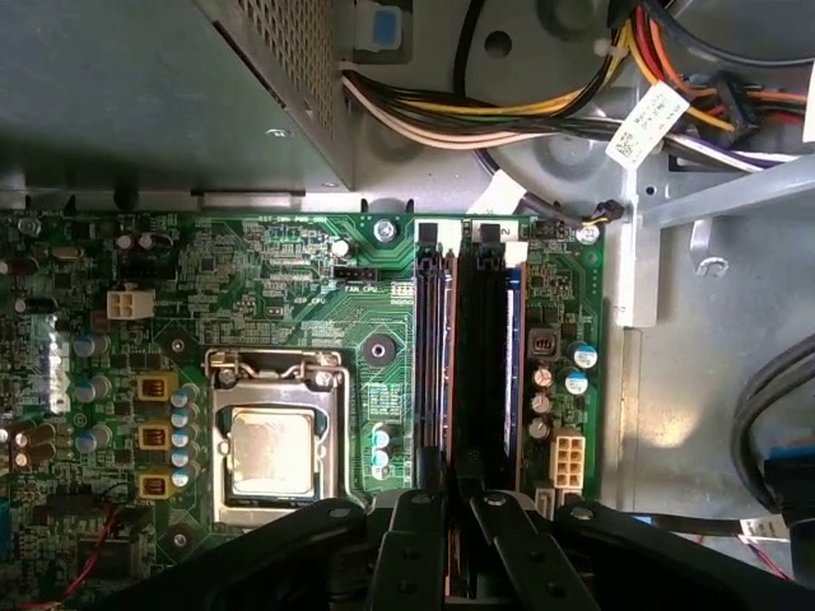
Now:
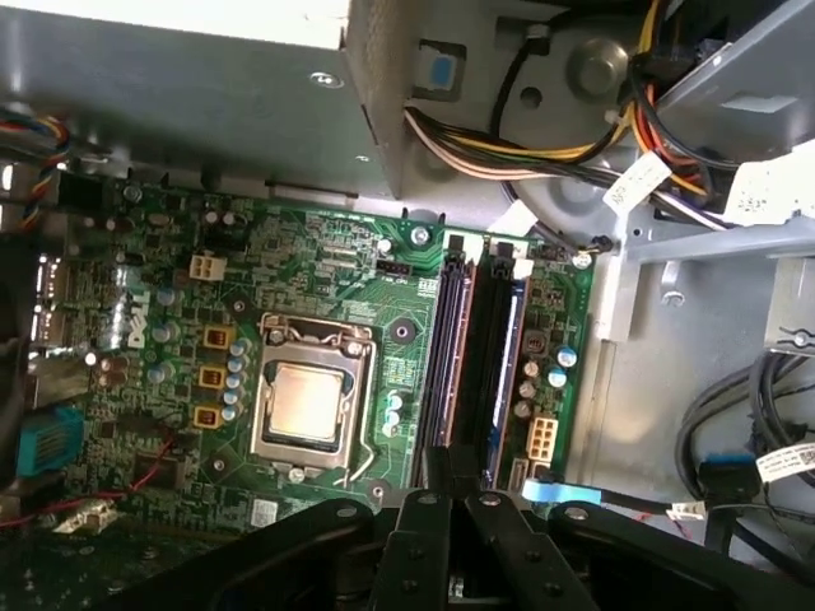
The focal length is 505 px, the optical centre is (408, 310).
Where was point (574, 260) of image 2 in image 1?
[578, 235]
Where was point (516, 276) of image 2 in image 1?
[508, 265]
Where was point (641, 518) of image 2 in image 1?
[698, 540]
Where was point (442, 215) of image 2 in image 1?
[410, 202]
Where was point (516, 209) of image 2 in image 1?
[498, 182]
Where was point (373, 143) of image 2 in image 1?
[274, 101]
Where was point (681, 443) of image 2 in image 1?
[738, 441]
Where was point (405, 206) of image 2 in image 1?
[364, 198]
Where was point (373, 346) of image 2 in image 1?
[345, 374]
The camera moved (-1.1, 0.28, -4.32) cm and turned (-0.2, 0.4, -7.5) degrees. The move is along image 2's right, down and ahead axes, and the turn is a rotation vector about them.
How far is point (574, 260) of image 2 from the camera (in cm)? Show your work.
In image 1: (578, 235)
Lens distortion: small
With the camera's turn undone = (578, 235) rotated by (0.2, -0.4, 7.5) degrees = (583, 256)
Disparity in x = 583 − 574 = 9 px, too small to triangulate
Depth by eye ≈ 22.3 cm
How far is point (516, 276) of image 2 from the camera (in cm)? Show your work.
In image 1: (508, 265)
Lens distortion: small
With the camera's turn undone = (508, 265) rotated by (0.2, -0.4, 7.5) degrees = (510, 276)
Disparity in x = 510 − 516 = -6 px, too small to triangulate
Depth by eye ≈ 20.6 cm
